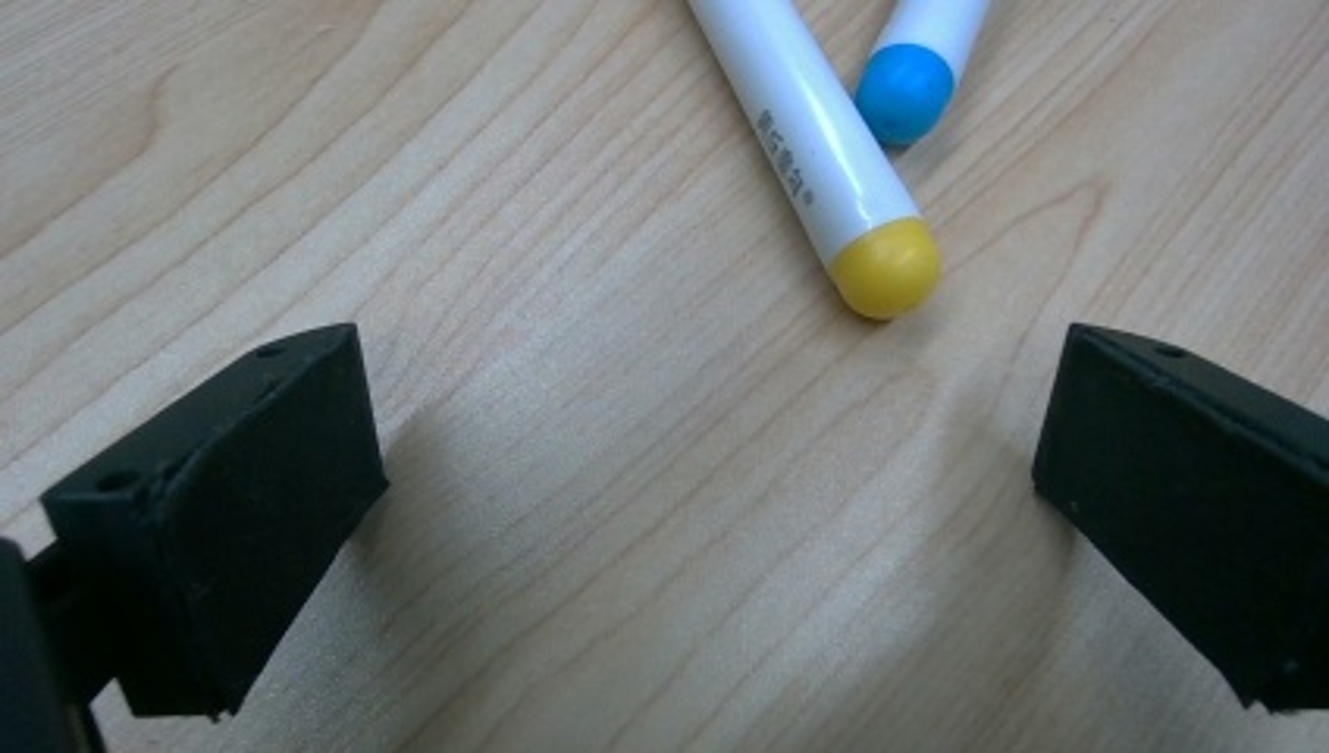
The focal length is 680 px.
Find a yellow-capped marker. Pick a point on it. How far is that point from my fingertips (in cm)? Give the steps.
Where the fingertips would meet: pixel (694, 347), depth ≈ 10.8 cm
Yellow-capped marker: pixel (847, 192), depth ≈ 9.7 cm
Ahead = object depth - fingertip depth = 9.7 - 10.8 = -1.1 cm
Right of the fingertips ≈ 2.1 cm
Down from the fingertips ≈ -2.2 cm
Distance = sqrt(ahead^2 + right^2 + down^2) = sqrt((-1.1)^2 + 2.1^2 + (-2.2)^2) = 3.2 cm
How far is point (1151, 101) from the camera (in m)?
0.121
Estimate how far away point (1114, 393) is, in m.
0.074
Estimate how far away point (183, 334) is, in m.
0.102
